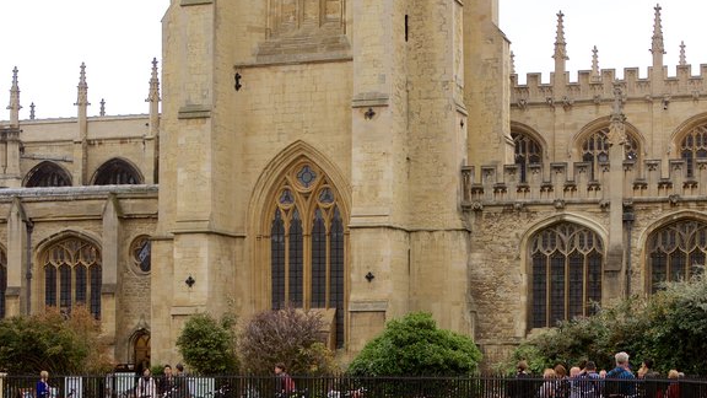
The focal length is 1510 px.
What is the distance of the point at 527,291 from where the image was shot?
1649 inches

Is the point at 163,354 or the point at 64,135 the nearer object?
the point at 163,354

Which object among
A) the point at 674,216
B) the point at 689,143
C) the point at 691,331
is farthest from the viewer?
the point at 689,143

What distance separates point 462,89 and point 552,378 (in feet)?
66.9

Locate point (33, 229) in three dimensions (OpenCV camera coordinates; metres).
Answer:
(-10.15, 0.95, 48.60)

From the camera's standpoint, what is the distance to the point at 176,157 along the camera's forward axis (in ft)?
143

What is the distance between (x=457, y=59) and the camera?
43.1m

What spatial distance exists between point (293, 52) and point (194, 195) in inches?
202

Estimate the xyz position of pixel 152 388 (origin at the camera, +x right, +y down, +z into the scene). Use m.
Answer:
(-4.19, 3.96, 31.83)

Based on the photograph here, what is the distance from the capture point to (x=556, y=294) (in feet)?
137

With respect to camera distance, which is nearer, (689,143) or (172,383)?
(172,383)

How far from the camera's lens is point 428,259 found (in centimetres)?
4224

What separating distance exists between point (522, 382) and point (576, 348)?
10.7 meters

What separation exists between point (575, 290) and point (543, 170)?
137 inches

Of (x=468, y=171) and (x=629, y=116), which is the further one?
(x=629, y=116)

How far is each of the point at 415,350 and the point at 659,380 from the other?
51.9 ft

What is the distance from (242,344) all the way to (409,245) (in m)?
5.54

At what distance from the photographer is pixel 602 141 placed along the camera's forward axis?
5453 centimetres

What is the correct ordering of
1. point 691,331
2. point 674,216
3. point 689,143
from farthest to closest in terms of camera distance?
1. point 689,143
2. point 674,216
3. point 691,331

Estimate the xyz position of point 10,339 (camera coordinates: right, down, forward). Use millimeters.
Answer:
(-9269, 3802, 41401)

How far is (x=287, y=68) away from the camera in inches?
1722

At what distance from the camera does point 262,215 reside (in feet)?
145

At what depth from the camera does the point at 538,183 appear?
42.2m
